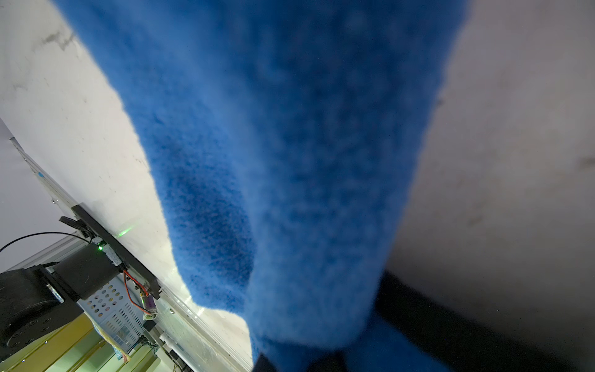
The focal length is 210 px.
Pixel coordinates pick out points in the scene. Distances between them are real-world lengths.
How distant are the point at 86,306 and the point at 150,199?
19.69 inches

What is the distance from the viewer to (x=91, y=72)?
0.109 metres

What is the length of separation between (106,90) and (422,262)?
16.2 centimetres

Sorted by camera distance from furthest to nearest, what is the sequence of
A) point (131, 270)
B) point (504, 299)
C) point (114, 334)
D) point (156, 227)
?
point (114, 334), point (131, 270), point (156, 227), point (504, 299)

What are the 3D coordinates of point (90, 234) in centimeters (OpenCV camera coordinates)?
(-33.5, 7.6, 34.2)

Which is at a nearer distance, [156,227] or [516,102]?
[516,102]

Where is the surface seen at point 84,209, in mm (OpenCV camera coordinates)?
(-331, 36, 328)

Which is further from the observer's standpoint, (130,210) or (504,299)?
(130,210)

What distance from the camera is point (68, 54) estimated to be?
112 mm

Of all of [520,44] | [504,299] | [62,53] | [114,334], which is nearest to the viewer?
[520,44]

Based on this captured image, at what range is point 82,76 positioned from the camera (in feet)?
0.381

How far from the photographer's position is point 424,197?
0.056 m

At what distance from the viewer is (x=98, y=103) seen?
12.2 cm

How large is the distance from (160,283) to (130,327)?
44.3 cm

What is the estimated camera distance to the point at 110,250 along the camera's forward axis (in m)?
0.320

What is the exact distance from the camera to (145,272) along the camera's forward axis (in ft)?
1.007

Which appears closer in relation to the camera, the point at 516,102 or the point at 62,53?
the point at 516,102

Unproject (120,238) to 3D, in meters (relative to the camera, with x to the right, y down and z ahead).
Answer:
(-0.248, 0.072, 0.296)

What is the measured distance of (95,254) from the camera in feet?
1.059

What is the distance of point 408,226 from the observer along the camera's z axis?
0.205 ft

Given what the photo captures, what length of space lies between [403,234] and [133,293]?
655 mm

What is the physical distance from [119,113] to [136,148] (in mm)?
19
